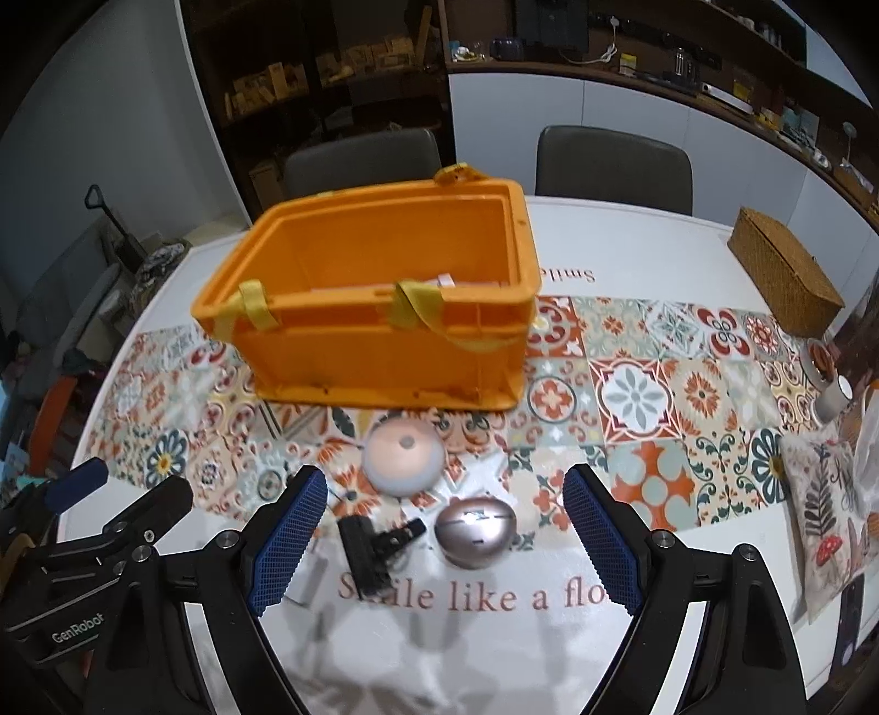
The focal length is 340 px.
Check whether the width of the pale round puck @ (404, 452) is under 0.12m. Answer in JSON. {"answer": true}
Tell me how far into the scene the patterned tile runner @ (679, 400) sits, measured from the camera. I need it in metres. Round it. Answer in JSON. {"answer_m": 0.30}
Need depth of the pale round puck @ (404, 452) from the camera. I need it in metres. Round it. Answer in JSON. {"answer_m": 0.27}
